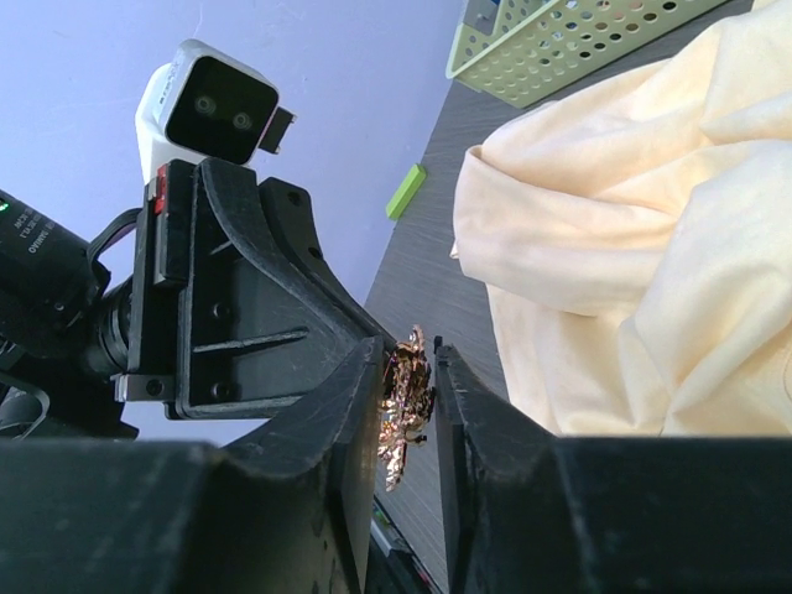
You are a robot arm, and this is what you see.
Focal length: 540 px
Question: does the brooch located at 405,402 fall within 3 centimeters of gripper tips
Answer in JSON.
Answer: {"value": true}

